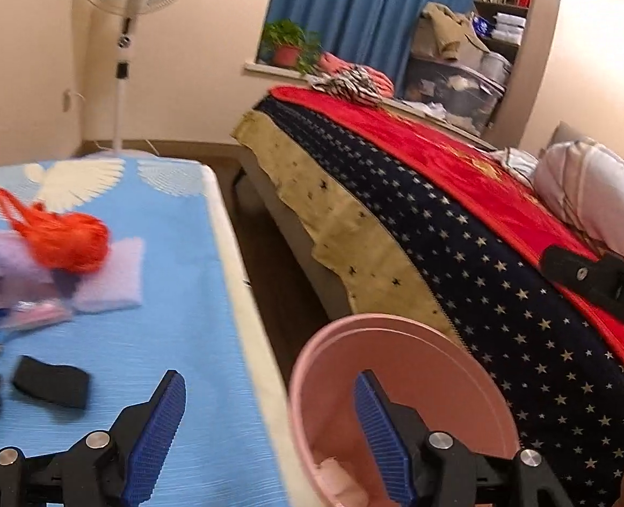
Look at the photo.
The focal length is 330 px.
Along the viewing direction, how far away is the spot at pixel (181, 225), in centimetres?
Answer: 35.7 cm from the camera.
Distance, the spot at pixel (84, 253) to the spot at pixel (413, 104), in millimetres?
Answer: Roughly 2254 mm in a straight line.
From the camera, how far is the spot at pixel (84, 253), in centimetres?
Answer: Approximately 22.2 cm.
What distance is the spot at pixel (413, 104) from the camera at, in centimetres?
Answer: 202.8 cm from the camera.
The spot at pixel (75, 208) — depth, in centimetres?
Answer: Looks like 34.5 cm.
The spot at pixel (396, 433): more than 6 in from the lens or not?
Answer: No
